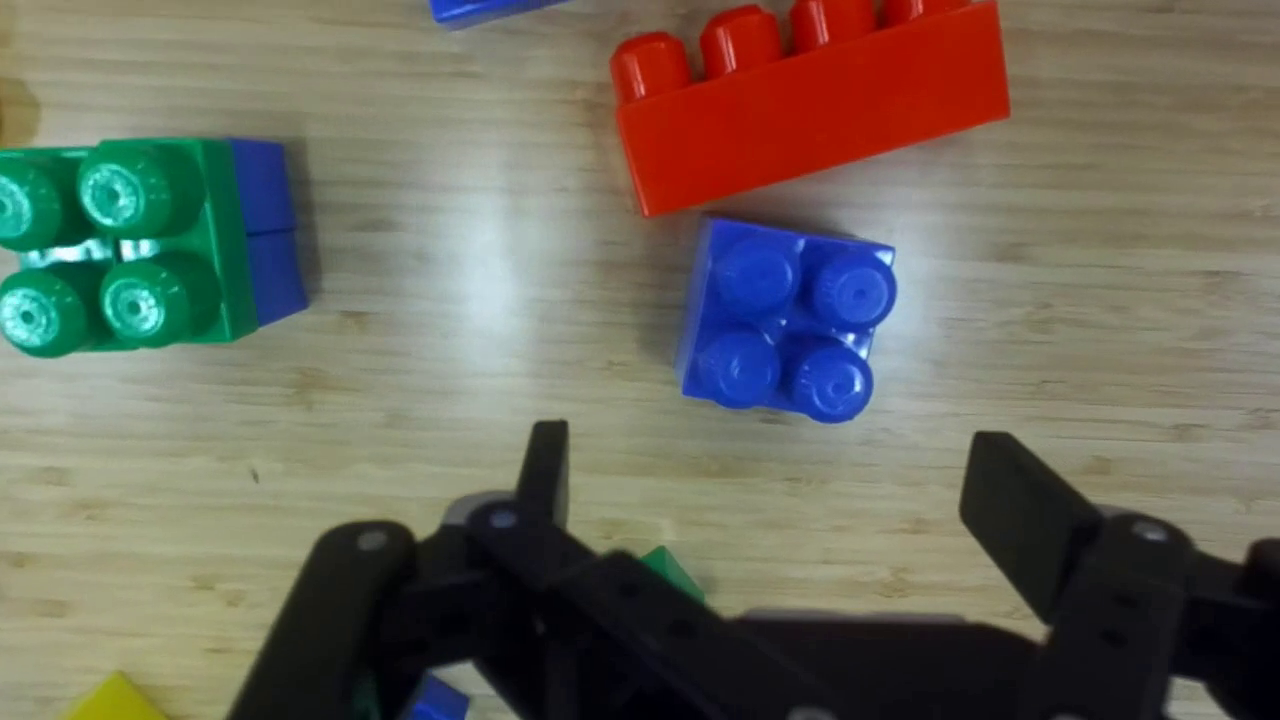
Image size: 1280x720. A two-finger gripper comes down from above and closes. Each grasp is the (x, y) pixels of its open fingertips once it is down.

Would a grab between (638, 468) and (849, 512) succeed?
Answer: No

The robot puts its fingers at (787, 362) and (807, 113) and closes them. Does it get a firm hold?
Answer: No

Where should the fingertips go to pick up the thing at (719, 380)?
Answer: [[665, 297], [892, 335]]

